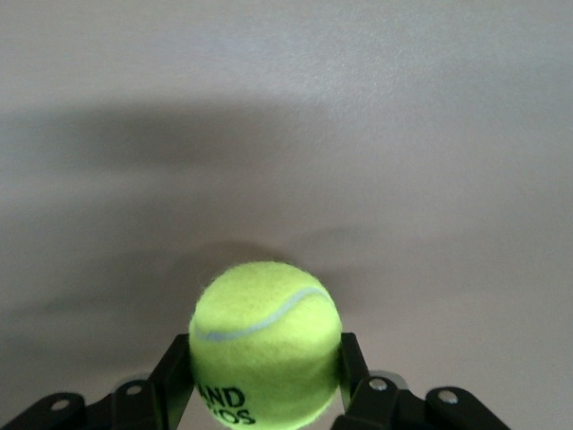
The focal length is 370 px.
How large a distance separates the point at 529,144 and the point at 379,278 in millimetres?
110

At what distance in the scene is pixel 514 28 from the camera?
0.589 feet

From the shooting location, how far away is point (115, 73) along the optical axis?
0.552 feet

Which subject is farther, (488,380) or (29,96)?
(488,380)

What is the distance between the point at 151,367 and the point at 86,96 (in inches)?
5.94

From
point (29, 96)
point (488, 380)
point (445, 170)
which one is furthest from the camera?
point (488, 380)

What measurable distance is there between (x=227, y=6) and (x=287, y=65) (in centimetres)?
3.7

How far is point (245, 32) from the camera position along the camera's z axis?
0.169 m

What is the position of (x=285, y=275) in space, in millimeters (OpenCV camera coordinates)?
(0, 24, 148)

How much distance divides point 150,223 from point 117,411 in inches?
4.07

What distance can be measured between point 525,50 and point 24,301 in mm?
290

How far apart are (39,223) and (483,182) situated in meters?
0.234

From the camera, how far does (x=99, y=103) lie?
171 millimetres

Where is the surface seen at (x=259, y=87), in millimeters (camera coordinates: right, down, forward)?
(-13, -61, 176)

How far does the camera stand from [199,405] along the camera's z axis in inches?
8.76

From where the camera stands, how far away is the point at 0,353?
200 mm

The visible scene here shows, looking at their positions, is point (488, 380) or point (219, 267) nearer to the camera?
point (219, 267)

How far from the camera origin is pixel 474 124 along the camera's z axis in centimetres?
19.1

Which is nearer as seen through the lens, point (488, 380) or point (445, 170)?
point (445, 170)

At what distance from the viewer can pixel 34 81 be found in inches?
6.54

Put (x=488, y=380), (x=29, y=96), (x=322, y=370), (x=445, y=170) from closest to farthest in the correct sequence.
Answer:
(x=322, y=370)
(x=29, y=96)
(x=445, y=170)
(x=488, y=380)

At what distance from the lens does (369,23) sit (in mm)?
173

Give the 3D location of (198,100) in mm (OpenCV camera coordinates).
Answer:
(-42, -54, 175)
